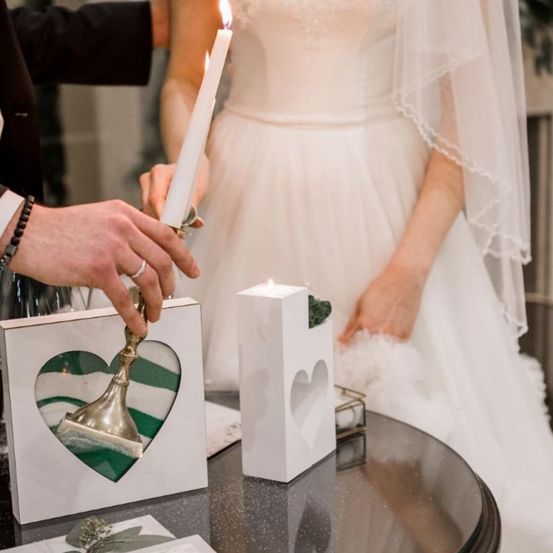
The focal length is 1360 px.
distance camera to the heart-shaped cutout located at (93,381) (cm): 113.4
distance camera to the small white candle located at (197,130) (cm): 105.6
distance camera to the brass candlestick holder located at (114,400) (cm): 107.2
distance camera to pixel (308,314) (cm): 121.2
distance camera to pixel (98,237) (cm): 107.4
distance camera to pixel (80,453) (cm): 113.5
